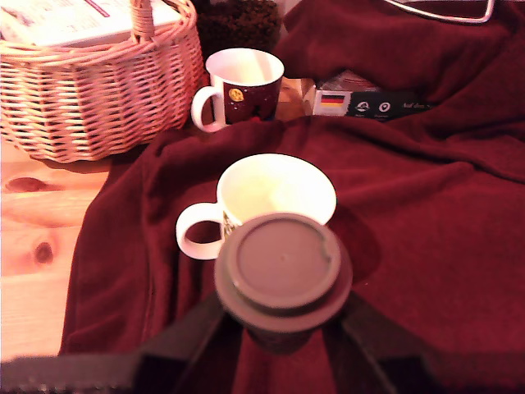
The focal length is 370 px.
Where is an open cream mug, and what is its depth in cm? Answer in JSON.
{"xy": [276, 193], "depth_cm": 30.3}
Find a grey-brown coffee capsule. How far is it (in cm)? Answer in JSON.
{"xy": [282, 267], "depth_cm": 9.3}
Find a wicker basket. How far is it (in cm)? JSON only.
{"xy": [98, 91], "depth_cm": 32.0}
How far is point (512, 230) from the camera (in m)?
0.355
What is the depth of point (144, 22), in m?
0.318
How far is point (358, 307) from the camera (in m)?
0.098
